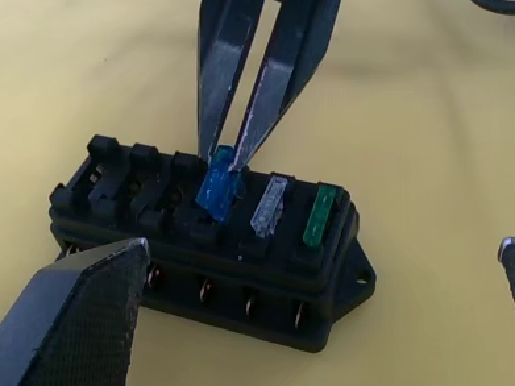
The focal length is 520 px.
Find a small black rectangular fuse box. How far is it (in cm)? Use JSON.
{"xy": [279, 290], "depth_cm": 15.5}
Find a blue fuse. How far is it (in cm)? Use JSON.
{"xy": [217, 202], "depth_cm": 15.9}
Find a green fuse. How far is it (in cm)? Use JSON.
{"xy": [311, 237], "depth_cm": 15.1}
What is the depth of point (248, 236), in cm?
15.6
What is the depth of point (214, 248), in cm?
15.6
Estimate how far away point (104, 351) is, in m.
0.080
